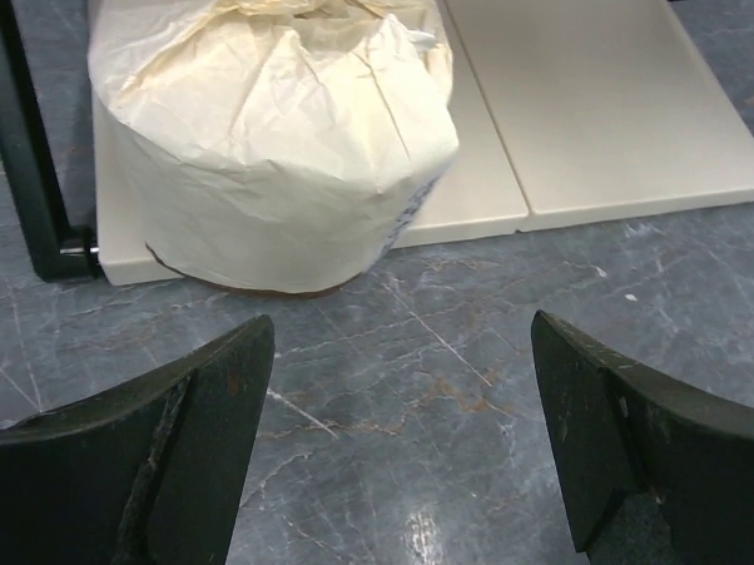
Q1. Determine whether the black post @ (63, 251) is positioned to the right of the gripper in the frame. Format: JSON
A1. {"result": false}

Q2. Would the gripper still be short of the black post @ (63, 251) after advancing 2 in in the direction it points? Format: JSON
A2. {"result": true}

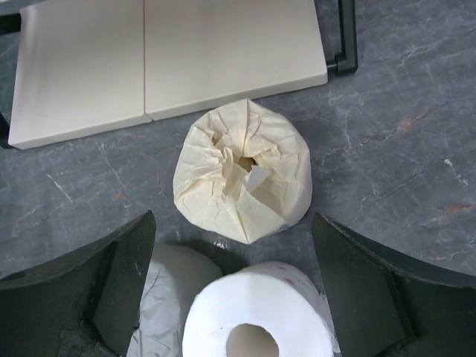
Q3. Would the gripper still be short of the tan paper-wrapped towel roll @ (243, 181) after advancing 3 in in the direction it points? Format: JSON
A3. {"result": false}

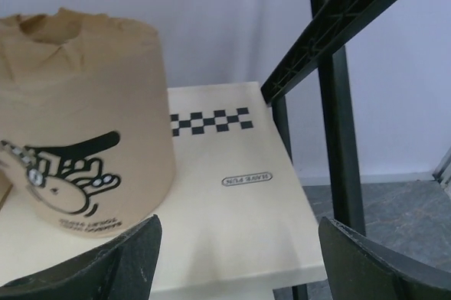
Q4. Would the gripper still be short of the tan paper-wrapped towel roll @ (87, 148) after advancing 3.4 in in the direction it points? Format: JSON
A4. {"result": false}

